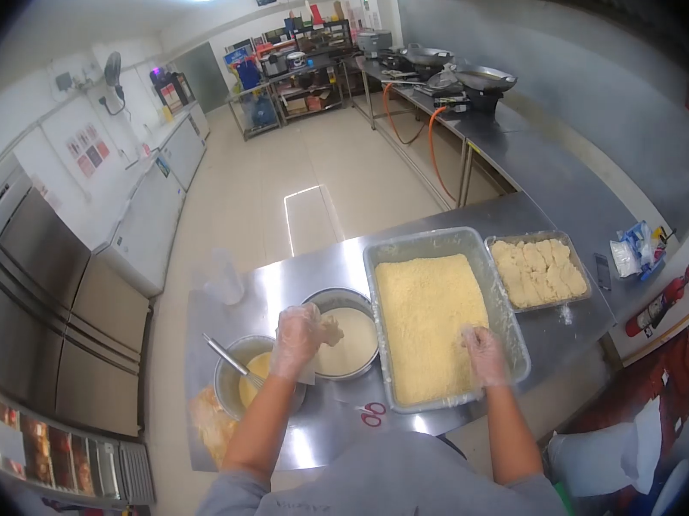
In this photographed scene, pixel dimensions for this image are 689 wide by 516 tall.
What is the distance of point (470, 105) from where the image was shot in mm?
1582

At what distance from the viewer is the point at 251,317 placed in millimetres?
946

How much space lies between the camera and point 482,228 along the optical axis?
892 mm

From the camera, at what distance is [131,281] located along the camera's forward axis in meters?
1.938

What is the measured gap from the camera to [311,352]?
1.566 ft

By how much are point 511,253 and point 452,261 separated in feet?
0.796

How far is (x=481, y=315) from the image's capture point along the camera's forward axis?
654 millimetres

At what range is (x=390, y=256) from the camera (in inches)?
29.88

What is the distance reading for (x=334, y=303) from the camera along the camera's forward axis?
2.460 ft

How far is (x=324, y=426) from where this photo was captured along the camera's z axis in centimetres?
60.3

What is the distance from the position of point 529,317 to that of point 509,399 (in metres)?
0.363

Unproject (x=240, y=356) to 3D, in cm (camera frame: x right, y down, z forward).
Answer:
(-28.5, 26.9, 65.0)

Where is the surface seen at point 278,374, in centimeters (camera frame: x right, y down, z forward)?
(-11.7, 20.7, 42.9)

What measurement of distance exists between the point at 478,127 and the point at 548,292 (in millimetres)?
1496

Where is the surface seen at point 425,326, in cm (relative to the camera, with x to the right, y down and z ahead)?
(22.0, 18.4, 67.8)

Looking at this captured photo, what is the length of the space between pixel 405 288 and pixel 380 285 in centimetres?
7.2
